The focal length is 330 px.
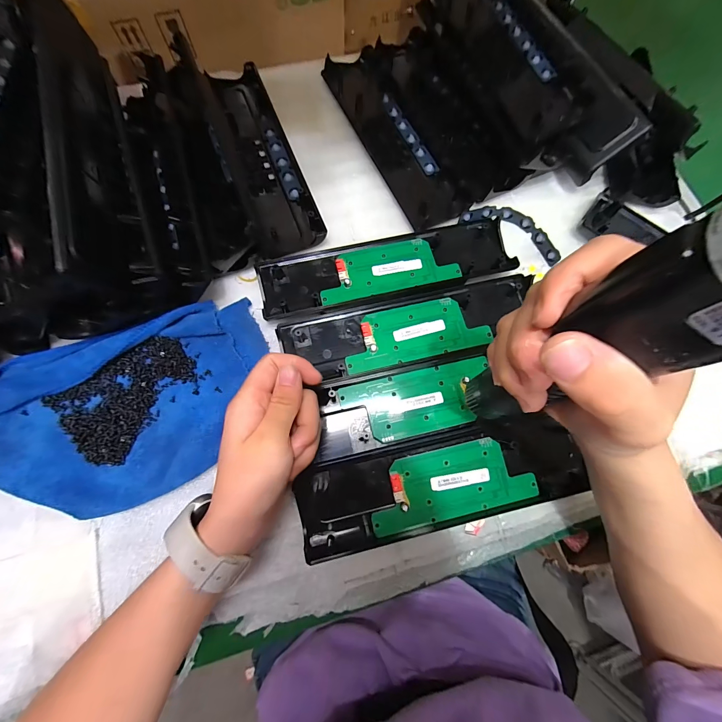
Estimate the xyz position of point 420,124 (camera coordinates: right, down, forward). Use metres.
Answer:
(0.068, -0.273, 0.383)

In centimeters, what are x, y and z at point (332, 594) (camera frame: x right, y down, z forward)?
(-2.3, 18.2, 26.0)

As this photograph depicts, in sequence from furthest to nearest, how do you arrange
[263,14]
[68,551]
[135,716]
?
[263,14] > [68,551] > [135,716]

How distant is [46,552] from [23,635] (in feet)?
0.175

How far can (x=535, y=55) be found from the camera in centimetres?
34.8

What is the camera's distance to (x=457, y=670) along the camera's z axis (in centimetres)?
30.4

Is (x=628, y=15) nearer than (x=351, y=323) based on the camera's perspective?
No

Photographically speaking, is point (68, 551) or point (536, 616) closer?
point (68, 551)

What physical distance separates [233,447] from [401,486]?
0.438 feet

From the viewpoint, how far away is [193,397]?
11.46 inches

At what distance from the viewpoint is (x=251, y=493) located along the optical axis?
20.1 centimetres

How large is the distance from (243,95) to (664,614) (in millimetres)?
603

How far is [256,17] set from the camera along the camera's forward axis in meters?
0.710

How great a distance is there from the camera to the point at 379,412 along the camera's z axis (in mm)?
289

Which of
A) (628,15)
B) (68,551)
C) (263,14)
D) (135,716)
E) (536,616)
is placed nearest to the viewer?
(135,716)

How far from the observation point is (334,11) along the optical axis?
2.492 ft

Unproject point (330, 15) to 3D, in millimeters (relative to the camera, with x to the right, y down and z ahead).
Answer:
(-69, -792, 761)

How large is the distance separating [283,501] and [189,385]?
13.1cm

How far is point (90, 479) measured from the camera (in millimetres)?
264

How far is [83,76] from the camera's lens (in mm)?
268

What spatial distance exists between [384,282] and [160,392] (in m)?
0.227

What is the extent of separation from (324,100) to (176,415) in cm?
38.7

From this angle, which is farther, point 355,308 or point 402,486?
point 355,308
